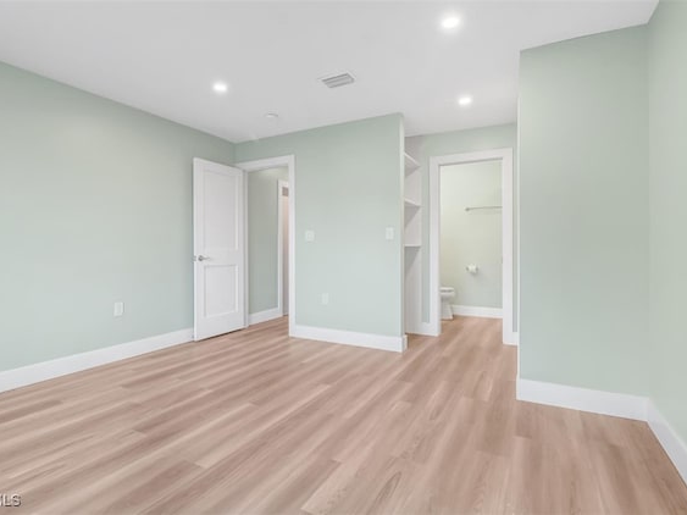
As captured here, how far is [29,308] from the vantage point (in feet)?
8.47

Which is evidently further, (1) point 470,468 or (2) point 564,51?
(2) point 564,51

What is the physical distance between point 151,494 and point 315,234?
118 inches

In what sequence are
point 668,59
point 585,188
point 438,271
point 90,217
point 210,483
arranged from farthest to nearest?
point 438,271, point 90,217, point 585,188, point 668,59, point 210,483

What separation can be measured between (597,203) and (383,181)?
1.89m

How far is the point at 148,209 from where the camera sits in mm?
3503

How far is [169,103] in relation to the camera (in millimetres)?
3257

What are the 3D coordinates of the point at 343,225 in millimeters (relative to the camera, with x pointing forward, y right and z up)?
(3916, -8, 358)

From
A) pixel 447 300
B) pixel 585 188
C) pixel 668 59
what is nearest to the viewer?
pixel 668 59

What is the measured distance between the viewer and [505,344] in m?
3.90

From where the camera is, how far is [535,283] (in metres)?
2.45

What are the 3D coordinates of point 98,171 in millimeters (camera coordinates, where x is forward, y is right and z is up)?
(3053, -2199, 770)

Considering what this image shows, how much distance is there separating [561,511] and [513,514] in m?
0.19

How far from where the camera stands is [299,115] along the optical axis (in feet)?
12.0

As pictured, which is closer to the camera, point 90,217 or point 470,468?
point 470,468

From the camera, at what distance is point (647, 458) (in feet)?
5.79

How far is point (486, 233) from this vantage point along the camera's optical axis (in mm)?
5654

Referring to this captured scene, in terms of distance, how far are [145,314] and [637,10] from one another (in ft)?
14.4

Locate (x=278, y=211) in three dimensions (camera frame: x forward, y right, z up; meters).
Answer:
(5.48, -1.02, 0.72)

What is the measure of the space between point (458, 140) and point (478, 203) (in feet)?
6.00

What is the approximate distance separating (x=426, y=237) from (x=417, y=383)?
2.01m

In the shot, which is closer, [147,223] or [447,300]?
[147,223]

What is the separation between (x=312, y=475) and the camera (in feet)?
5.13
